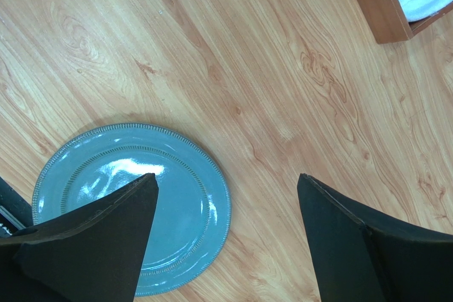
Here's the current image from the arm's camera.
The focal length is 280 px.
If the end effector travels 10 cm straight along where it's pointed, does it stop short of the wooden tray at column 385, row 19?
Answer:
yes
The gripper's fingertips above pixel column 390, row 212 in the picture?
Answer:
yes
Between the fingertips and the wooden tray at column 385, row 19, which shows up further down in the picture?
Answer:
the fingertips
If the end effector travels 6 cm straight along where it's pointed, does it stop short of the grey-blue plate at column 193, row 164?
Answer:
yes
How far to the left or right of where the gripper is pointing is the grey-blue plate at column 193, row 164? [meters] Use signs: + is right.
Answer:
-0.040
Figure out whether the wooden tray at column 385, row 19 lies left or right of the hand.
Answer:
right
